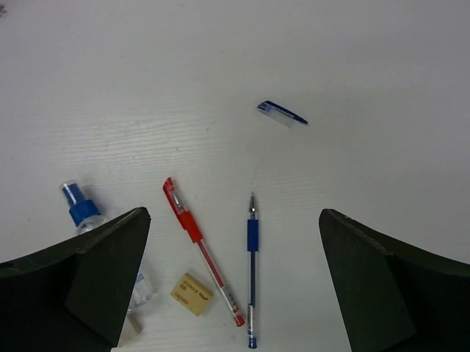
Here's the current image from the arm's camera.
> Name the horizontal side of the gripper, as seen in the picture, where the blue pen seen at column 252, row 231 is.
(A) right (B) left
A
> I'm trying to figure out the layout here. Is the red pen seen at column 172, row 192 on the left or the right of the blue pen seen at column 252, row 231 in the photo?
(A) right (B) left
B
